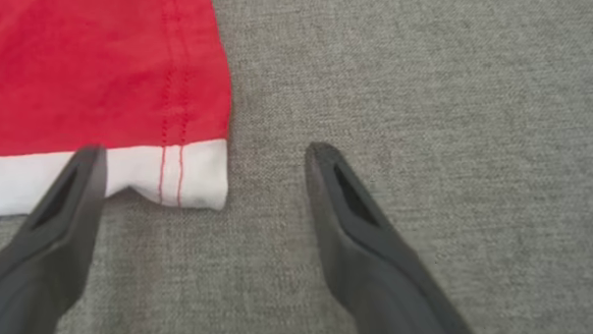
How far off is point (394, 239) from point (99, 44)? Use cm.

10.0 cm

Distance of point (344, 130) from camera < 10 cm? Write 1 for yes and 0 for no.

0

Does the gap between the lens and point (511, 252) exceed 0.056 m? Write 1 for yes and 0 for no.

1

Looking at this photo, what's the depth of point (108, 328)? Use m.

0.111 m

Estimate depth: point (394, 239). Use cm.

8.8 cm

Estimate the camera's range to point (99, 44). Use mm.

138 mm

